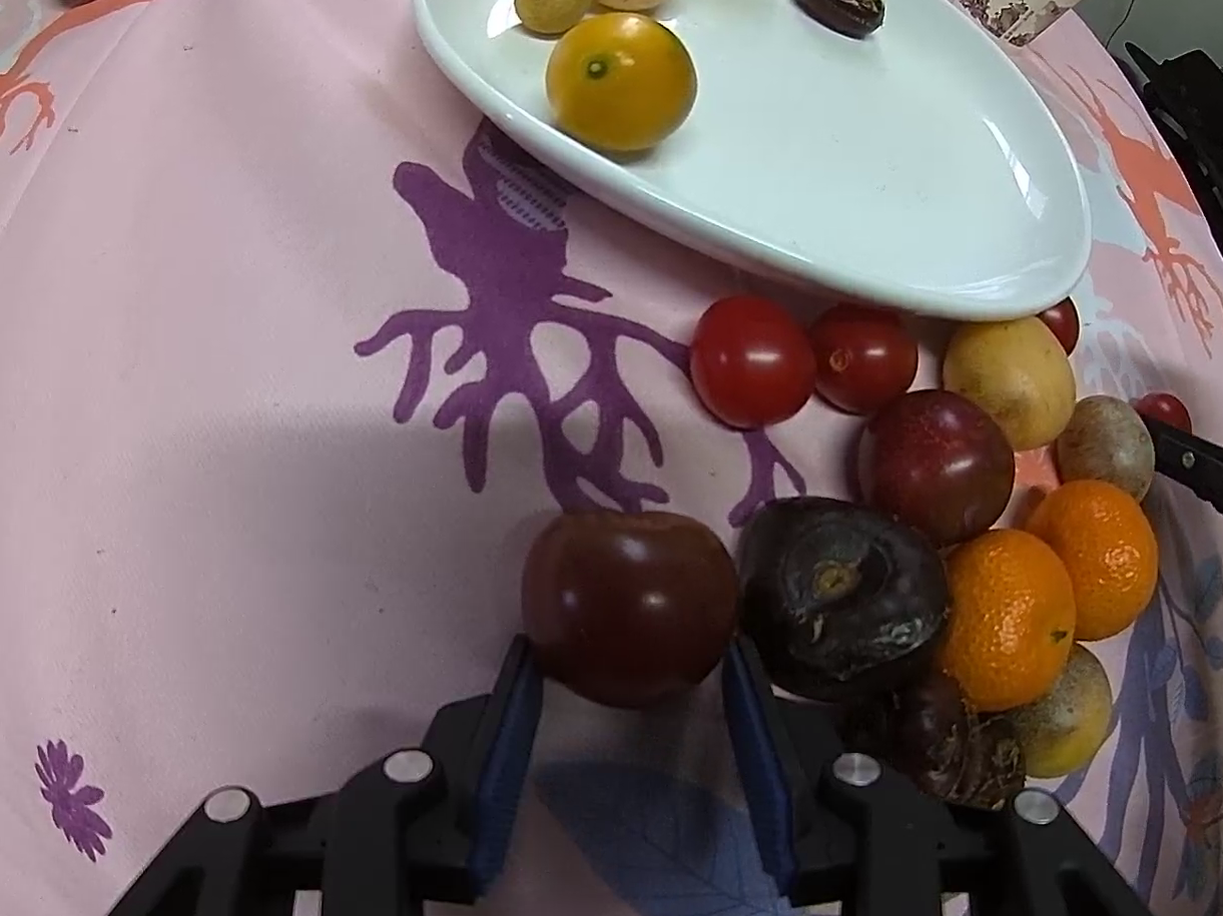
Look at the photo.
If the image were mistakenly rotated a full 360 degrees, which side of centre would the yellow fruit at <1011, 381> land on, left or right?
Right.
Ranking the objects by how close they appear to the image's bottom edge, closest first, does the dark red plum at <629, 604> rank above the yellow fruit at <1011, 381>?
Yes.
Is pulling the dark red plum at <629, 604> to the left in the photo a way to move it away from the dark purple fruit at <840, 596>?
Yes.
Does dragging the dark purple fruit at <840, 596> leftward take it away from the middle of the image?
No.
Seen from in front of a backlit sign showing this photo, does the dark red plum at <629, 604> appear to the left or right of the yellow fruit at <1011, 381>?
Left.
